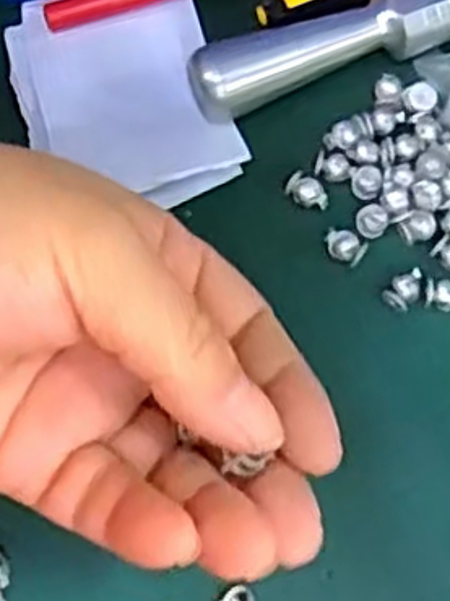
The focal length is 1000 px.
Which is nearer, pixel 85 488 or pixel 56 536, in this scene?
pixel 85 488

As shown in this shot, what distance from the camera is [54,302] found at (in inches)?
7.72

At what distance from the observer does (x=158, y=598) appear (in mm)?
263

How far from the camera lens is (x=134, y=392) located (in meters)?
0.23

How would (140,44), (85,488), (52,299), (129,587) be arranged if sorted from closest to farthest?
(52,299) < (85,488) < (129,587) < (140,44)

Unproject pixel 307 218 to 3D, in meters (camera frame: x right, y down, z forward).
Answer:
(0.024, -0.023, 0.285)

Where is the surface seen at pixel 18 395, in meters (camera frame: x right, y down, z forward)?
(-0.045, 0.020, 0.223)

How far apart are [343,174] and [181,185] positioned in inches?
1.83

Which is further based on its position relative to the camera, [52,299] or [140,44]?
[140,44]

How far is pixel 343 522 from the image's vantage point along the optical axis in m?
0.27

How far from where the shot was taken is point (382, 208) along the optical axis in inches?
11.00

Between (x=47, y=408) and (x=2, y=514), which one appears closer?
(x=47, y=408)

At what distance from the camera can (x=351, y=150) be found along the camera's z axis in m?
0.28

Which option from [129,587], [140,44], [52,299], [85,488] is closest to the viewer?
[52,299]

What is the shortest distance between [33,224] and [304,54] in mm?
121

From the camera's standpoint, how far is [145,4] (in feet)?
0.97

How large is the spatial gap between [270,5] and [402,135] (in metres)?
0.06

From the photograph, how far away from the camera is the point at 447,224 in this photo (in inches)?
11.00

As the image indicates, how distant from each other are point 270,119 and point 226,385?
105 millimetres

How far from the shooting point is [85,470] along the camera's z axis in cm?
22.2

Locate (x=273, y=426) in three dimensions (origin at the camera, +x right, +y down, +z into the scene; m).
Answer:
(0.010, 0.026, 0.214)

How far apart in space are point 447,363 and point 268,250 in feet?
0.19

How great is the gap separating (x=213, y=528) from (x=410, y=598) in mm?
86
